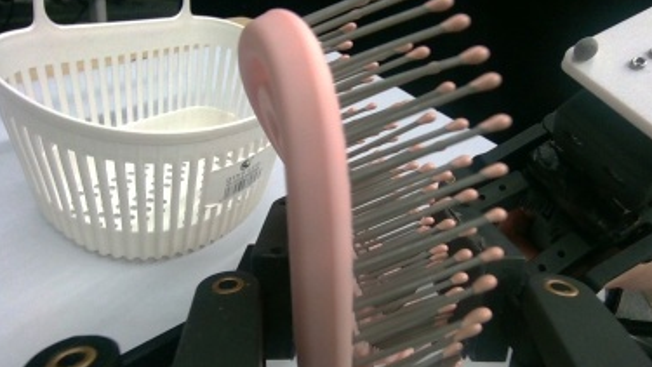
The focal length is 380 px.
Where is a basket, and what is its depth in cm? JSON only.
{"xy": [146, 153], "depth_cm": 16.9}
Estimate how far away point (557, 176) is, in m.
0.16
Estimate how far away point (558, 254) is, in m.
0.15
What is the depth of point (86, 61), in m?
0.22
